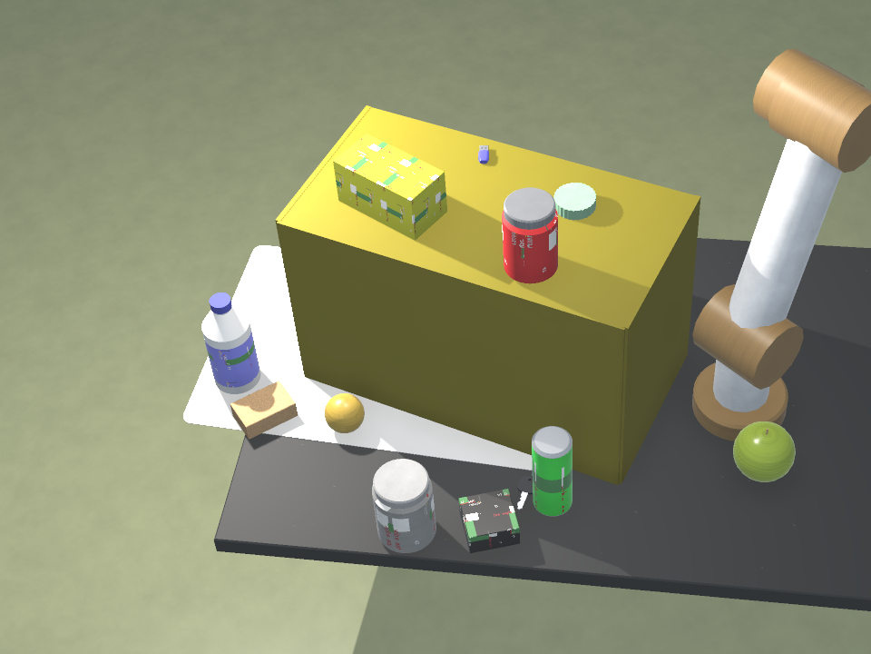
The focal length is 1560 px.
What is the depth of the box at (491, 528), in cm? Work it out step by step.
Real size ~ 7.4 cm
Endpoints: (484, 493), (495, 548)
Size in pixels = sqrt((495 - 484)**2 + (548 - 493)**2) = 56 px
Depth = focal length * real size / size in pixels = 1560 * 7.4 / 56 = 206.1 cm
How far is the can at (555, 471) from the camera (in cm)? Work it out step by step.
Real size ~ 5.1 cm
Endpoints: (533, 471), (572, 471)
Size in pixels = 572 - 533 = 39 px
Depth = focal length * real size / size in pixels = 1560 * 5.1 / 39 = 204.0 cm
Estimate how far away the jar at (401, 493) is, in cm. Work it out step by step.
Real size ~ 12.8 cm
Endpoints: (398, 459), (408, 553)
Size in pixels = sqrt((408 - 398)**2 + (553 - 459)**2) = 95 px
Depth = focal length * real size / size in pixels = 1560 * 12.8 / 95 = 210.2 cm
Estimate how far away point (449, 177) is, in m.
2.103
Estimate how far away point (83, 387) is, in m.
3.221
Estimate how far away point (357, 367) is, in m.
2.211
